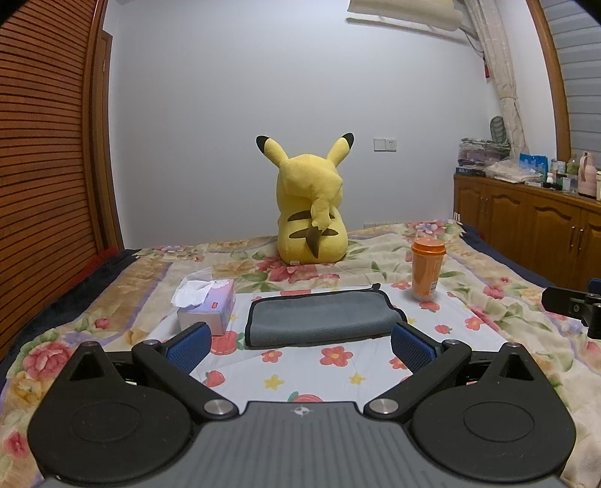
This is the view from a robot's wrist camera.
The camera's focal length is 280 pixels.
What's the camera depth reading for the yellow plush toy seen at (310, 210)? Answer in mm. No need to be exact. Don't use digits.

eight hundred ninety-two millimetres

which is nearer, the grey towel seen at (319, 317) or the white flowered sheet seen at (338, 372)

the white flowered sheet

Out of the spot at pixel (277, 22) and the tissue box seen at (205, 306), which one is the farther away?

the spot at pixel (277, 22)

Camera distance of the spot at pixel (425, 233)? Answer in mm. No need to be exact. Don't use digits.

one thousand one hundred sixty-two millimetres

